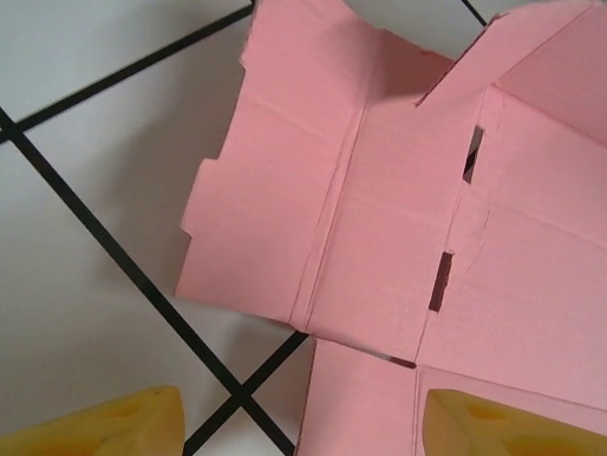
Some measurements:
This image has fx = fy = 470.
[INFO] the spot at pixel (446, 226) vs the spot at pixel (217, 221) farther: the spot at pixel (446, 226)
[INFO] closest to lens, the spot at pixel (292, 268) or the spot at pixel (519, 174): the spot at pixel (292, 268)
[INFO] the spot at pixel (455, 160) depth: 161 millimeters
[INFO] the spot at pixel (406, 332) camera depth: 149 millimeters
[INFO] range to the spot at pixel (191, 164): 150 millimeters
